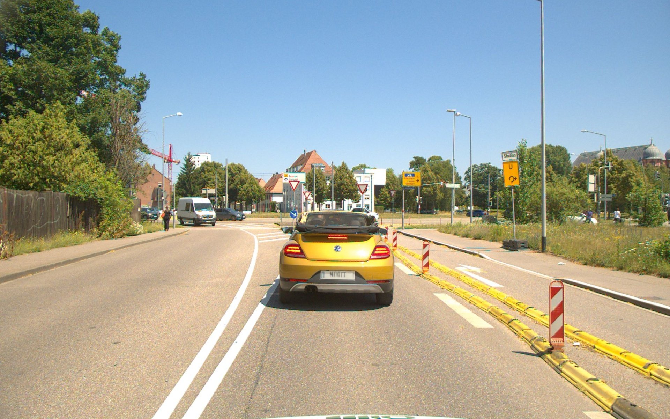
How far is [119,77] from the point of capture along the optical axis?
4029 centimetres

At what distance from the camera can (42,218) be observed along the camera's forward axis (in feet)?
67.8

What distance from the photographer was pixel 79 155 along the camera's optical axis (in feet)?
97.8

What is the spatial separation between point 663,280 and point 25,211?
62.0 ft

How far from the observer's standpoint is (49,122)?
92.1 ft

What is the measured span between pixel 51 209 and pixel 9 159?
7.03m

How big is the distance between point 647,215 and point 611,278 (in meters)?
35.6

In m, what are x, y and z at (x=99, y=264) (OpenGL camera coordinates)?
(-6.94, -1.60, -16.23)

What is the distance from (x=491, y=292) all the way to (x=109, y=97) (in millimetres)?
34334

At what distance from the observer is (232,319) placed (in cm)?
780

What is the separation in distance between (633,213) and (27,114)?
1648 inches

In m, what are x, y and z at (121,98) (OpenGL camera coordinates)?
(-15.18, 7.09, -39.14)

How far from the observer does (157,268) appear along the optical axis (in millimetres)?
14913

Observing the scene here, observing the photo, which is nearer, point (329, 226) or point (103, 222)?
point (329, 226)

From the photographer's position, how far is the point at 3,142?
3135cm

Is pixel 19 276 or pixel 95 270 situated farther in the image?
pixel 95 270

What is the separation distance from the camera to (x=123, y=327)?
7435mm

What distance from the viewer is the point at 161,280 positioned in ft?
40.3

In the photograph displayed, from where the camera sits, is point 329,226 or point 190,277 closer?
point 329,226

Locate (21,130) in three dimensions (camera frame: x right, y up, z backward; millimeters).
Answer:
(-15849, 3584, -28001)

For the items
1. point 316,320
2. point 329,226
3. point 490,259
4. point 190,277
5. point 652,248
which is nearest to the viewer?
point 316,320

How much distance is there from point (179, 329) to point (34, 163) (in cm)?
2520

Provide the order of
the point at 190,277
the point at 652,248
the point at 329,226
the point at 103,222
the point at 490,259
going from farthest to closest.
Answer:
the point at 103,222 > the point at 490,259 > the point at 652,248 > the point at 190,277 > the point at 329,226
